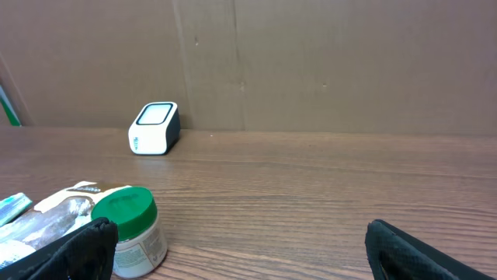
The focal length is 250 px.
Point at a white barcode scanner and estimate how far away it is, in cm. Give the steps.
Location: (154, 129)
Edge pixels: (130, 128), (179, 128)
Apparent span = 179 - 130 = 49 px
Physical span ≈ 11.1 cm
Distance = focal length × physical span / apparent span = 250 × 11.1 / 49 = 56.6 cm
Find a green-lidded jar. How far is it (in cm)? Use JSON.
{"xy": [128, 207], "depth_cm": 27.4}
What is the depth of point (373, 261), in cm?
9.0
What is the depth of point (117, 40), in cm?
64.8
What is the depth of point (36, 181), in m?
0.505
